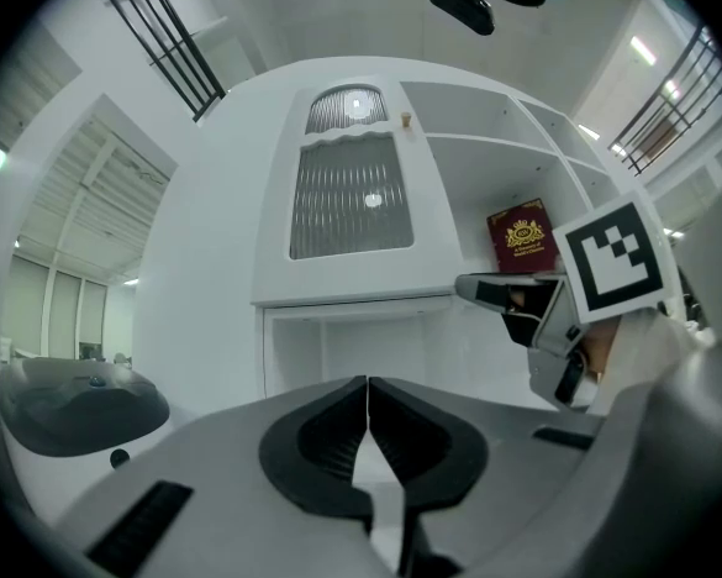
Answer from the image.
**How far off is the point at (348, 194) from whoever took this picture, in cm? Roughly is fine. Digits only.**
28

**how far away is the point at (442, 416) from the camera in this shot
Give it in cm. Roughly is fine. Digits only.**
6

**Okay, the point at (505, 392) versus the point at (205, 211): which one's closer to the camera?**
point at (505, 392)

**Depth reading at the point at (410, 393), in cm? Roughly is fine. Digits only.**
8

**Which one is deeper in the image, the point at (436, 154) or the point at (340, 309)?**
point at (436, 154)

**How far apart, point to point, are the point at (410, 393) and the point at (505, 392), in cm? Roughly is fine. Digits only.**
56

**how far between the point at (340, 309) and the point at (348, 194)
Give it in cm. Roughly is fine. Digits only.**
18

